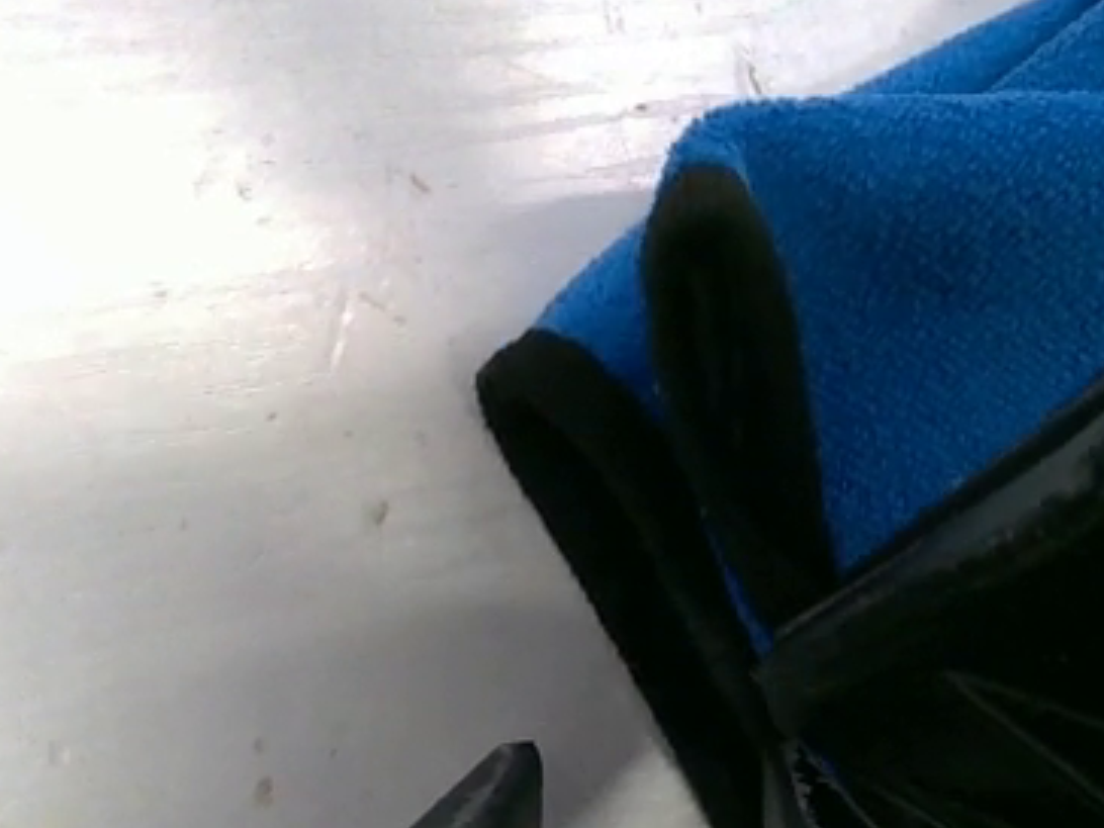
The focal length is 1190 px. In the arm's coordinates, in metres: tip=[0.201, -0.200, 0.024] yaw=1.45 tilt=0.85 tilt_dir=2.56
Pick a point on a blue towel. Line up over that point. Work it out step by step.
Blue towel: at (938, 244)
Spot straight below the gripper: (603, 730)
Offset right in the picture ≈ 0.033 m
Offset up in the picture ≈ 0.063 m
Picture right, in the arm's axes = (cos(yaw), sin(yaw)) = (cos(1.45), sin(1.45)) = (0.121, 0.993)
Picture up, in the arm's axes = (-sin(yaw), cos(yaw)) = (-0.993, 0.121)
Move = offset right × picture right + offset up × picture up = 0.033 × (0.121, 0.993) + 0.063 × (-0.993, 0.121) = (-0.059, 0.040) m
Goal = tip + move = (0.201, -0.200) + (-0.059, 0.040) = (0.142, -0.160) m
Length of the move = √((-0.059)² + 0.040²) = 0.071 m
Lined up already (within 0.02 m)? 0.071 ≥ 0.02, so no
